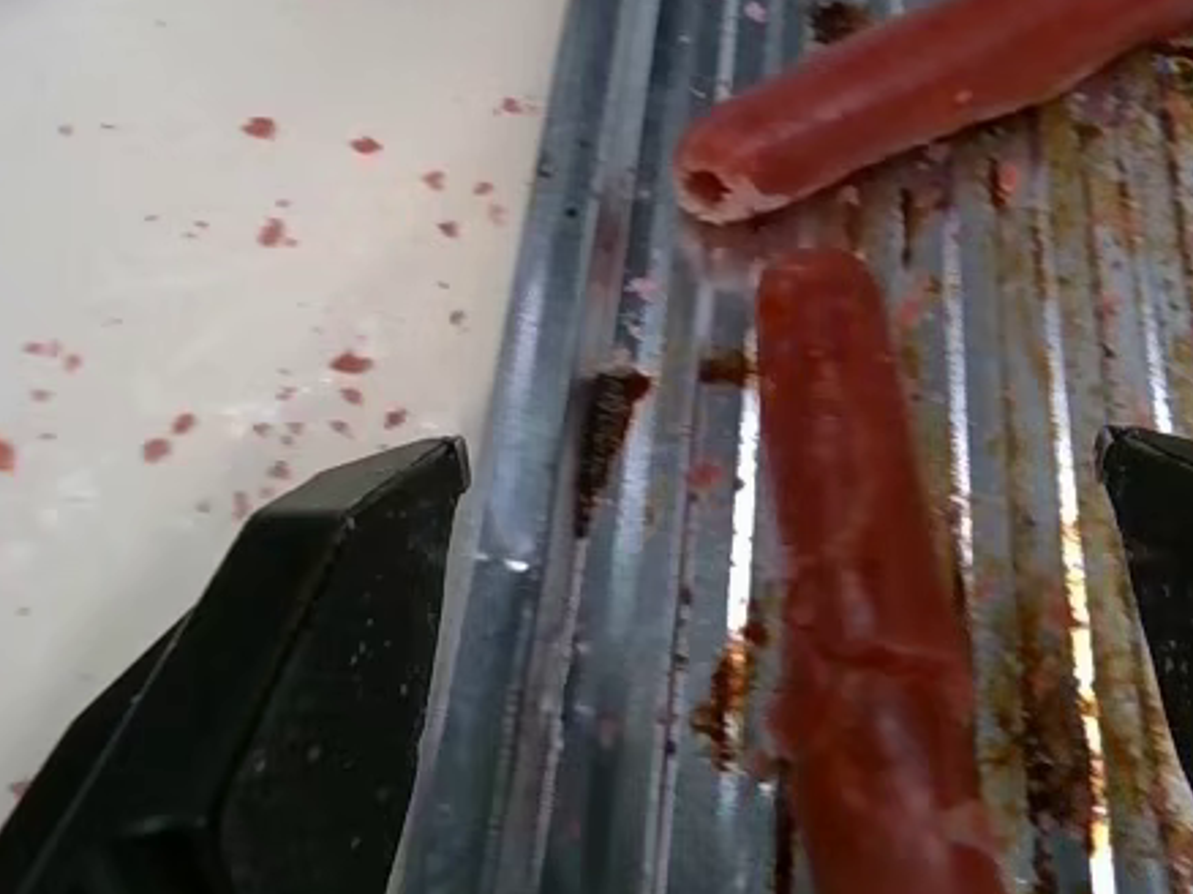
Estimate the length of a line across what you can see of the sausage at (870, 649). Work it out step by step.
Actual size: about 1.8 cm
Edges: (783, 664), (965, 633)
Size in pixels = sqrt((965 - 783)^2 + (664 - 633)^2) = 185 px
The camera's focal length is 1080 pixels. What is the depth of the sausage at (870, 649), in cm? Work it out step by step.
Depth = focal length * actual size / size in pixels = 1080 * 1.8 / 185 = 10.5 cm
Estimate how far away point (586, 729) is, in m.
0.112
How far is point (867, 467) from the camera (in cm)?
11.2
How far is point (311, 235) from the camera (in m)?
0.144
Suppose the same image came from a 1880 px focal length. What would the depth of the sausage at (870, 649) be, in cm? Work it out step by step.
Depth = focal length * actual size / size in pixels = 1880 * 1.8 / 185 = 18.3 cm
